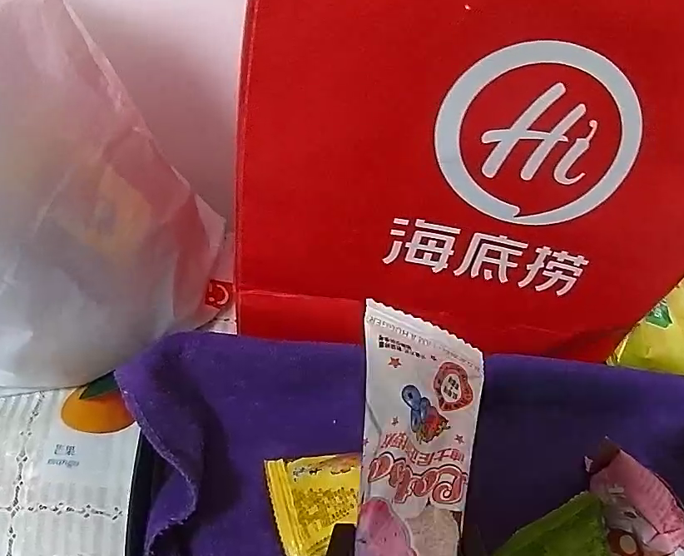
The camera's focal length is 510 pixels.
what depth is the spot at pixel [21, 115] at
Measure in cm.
roughly 14.6 cm

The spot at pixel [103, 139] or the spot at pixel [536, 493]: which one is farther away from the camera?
the spot at pixel [536, 493]

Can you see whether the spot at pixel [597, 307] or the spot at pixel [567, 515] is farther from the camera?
the spot at pixel [597, 307]

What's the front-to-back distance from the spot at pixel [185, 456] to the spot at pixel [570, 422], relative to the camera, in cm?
roughly 7.0 cm

